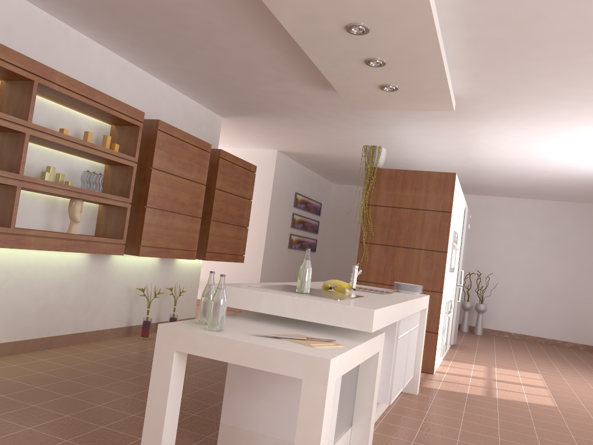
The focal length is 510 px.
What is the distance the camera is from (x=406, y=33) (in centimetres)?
301

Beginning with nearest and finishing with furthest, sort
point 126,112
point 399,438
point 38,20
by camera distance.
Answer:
point 399,438
point 38,20
point 126,112

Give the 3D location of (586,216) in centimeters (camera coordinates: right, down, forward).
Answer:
(501, -9, 886)

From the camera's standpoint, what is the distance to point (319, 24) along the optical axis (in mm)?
3035

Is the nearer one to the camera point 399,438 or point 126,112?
point 399,438

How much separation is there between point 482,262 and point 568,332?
1806 mm

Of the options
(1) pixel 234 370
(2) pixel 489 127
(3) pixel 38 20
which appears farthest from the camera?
(2) pixel 489 127

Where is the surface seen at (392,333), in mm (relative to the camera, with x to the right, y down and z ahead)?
(601, 692, 3203)

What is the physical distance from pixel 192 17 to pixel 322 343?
2.49m

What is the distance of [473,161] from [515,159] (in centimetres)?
55

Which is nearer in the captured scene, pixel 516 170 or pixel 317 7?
pixel 317 7

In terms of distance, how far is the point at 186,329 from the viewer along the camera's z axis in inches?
80.2

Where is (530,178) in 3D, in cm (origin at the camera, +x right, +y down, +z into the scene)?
(336, -64, 737)

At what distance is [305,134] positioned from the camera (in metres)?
6.49

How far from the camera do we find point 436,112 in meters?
4.89

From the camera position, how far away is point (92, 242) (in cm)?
388

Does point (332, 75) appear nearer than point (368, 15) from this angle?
No

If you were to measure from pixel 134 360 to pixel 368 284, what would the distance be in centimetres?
243

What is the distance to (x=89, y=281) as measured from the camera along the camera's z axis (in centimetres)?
440

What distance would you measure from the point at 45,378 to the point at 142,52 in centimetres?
264

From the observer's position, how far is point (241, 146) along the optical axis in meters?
7.80

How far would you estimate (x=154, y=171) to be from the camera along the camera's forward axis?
448cm

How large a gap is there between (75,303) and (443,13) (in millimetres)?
3534
